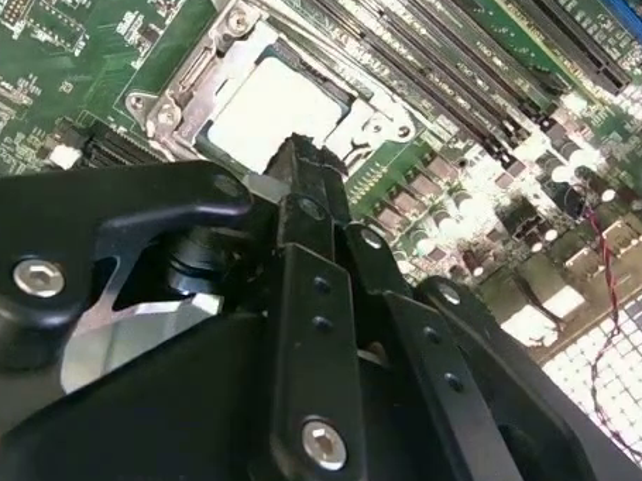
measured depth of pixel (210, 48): 7.8in.
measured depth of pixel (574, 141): 9.8in.
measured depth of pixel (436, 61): 8.6in.
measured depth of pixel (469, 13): 8.1in.
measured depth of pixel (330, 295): 3.6in.
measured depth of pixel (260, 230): 4.5in.
